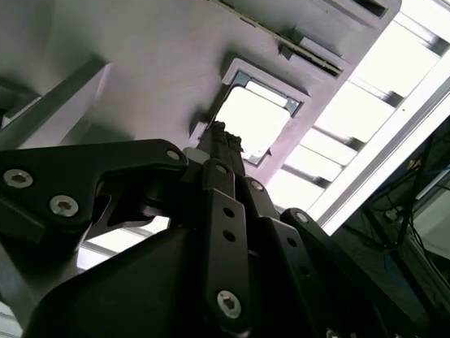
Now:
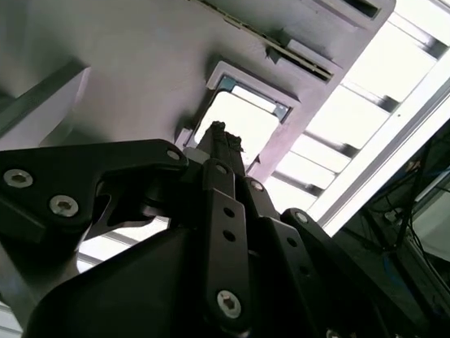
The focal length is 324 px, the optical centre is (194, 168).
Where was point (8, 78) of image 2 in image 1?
[32, 74]
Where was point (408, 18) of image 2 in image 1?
[413, 17]
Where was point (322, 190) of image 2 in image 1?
[329, 182]
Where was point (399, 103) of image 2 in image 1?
[403, 98]
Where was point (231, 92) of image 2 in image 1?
[245, 87]
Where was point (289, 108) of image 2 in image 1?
[300, 102]
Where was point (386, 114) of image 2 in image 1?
[391, 109]
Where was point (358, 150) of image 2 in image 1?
[364, 144]
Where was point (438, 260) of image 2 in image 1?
[439, 258]
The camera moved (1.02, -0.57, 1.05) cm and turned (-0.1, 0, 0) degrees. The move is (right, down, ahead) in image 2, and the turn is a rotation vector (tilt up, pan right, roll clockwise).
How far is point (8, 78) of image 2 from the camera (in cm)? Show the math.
In image 1: (32, 74)
Lens distortion: small
With the camera's turn undone = (32, 74) rotated by (0.1, 0, 0) degrees = (32, 73)
Shift in x = 32 − 8 = 24 px
Pixels from centre = 32 − 194 = -162 px
Depth = (focal length × move right − pixels from centre × move ahead) / shift = (324 × 1.02 − (-162) × 1.05) / 24 = (330.48 − (-170.1)) / 24 = 500.58 / 24 = 20.9 cm
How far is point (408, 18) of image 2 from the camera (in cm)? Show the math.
In image 1: (413, 17)
Lens distortion: small
With the camera's turn undone = (413, 17) rotated by (0.1, 0, 0) degrees = (413, 16)
Shift in x = 413 − 408 = 5 px, too small to triangulate
Depth by eye ≈ 18.4 cm
